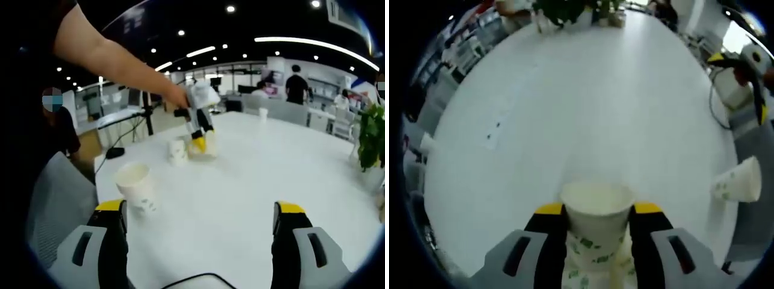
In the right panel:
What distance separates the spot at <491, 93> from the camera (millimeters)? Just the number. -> 250
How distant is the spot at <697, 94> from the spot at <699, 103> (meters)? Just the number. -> 0.036
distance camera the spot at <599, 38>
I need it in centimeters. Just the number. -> 33.6
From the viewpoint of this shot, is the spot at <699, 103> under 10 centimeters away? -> No.
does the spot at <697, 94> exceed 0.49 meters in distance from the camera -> No.
